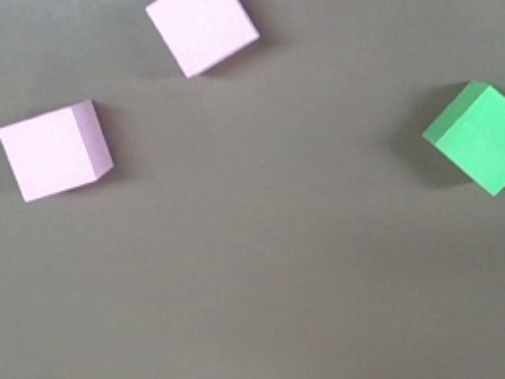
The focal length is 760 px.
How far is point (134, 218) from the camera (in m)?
0.653
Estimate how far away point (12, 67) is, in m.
0.633
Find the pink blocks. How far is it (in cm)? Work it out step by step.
Position in the image: (56, 150)
Opposite edges: (44, 115), (69, 189)
Size in pixels = √((69 − 44)² + (189 − 115)²) = 78 px
Actual size ≈ 6.0 cm
Depth = focal length × actual size ÷ size in pixels = 760 × 6.0 ÷ 78 = 58.5 cm
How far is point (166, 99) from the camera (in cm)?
63.3
